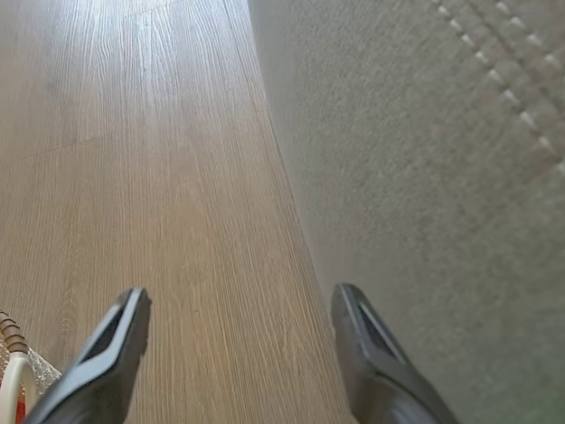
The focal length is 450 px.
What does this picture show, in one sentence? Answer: It shows a gripper's two fingers above a wood-look floor, beside a large piece of stitched grey-beige upholstery.
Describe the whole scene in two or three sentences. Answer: The view looks down at a wood-look floor with light reflecting off it at the top left. A large grey-beige upholstered surface with light stitching fills the right side. Two dark gripper fingers reach in from the bottom, and part of a white curved object with a brown wrapped section shows in the lower left corner.
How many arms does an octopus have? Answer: Eight arms
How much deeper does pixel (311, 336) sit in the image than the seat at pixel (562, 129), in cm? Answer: Around 32.1 cm.
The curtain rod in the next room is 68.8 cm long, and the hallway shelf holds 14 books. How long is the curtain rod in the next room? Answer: The curtain rod is 68.8 cm long.
